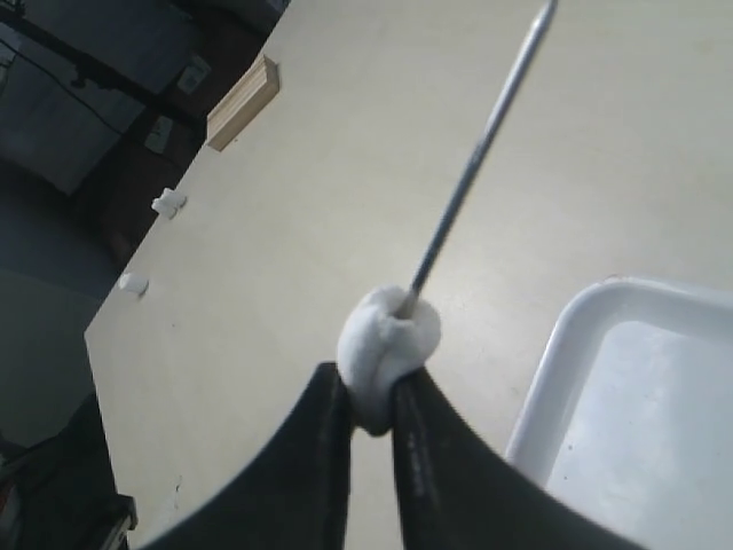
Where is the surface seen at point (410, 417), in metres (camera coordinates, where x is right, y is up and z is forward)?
(0.007, -0.027, 0.092)

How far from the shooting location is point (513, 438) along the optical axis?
0.827 ft

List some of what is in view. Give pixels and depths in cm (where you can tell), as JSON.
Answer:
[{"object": "wooden block", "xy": [243, 102], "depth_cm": 61.7}, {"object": "skewer", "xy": [481, 150]}]

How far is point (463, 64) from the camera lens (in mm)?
411

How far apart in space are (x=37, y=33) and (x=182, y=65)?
42.1cm

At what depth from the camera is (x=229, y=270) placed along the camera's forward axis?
52.3 cm

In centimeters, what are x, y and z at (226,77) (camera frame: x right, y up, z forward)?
(-36.9, 46.1, 150.3)

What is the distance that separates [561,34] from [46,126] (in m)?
1.466

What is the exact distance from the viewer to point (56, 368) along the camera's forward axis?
1.346 m

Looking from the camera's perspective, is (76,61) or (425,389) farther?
(76,61)

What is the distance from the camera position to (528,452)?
0.249 meters

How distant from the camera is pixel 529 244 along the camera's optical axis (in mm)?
304

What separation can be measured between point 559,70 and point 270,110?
1.132ft

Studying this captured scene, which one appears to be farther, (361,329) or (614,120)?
(614,120)

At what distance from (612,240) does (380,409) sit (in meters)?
0.205

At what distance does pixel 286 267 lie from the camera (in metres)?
0.459

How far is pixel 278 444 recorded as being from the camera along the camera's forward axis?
8.5 cm

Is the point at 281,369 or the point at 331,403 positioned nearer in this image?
the point at 331,403
